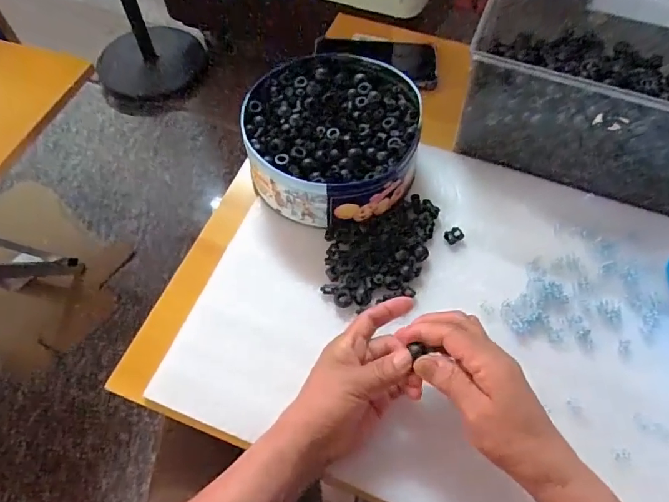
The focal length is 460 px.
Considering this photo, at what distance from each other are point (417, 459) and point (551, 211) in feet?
1.01

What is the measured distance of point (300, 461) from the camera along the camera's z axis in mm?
336

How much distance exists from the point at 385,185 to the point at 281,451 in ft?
0.86

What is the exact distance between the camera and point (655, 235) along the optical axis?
0.49 meters

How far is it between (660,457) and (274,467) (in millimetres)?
322

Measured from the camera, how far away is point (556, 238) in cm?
49.7

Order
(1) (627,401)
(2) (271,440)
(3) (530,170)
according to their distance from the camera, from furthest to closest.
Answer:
(3) (530,170)
(1) (627,401)
(2) (271,440)

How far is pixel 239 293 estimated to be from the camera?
45.1 centimetres

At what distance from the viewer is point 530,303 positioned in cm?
44.7

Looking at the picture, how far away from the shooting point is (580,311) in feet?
1.46

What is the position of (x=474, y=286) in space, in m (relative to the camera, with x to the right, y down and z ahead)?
(0.141, 0.036, 0.463)

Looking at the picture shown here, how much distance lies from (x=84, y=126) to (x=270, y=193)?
0.85 meters

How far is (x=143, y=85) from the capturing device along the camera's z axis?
121.9 centimetres

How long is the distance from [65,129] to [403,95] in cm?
94.1

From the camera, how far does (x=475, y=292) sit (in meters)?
0.46

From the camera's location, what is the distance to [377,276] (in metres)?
0.45

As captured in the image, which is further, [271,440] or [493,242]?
[493,242]

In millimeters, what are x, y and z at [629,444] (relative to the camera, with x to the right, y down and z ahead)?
(252, 165, 392)

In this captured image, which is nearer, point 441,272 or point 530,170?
point 441,272

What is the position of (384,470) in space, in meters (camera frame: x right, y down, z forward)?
(0.041, 0.179, 0.374)

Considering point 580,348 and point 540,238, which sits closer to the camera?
point 580,348

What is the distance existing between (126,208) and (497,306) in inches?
38.88

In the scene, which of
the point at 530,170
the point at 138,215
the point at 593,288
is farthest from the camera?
the point at 138,215
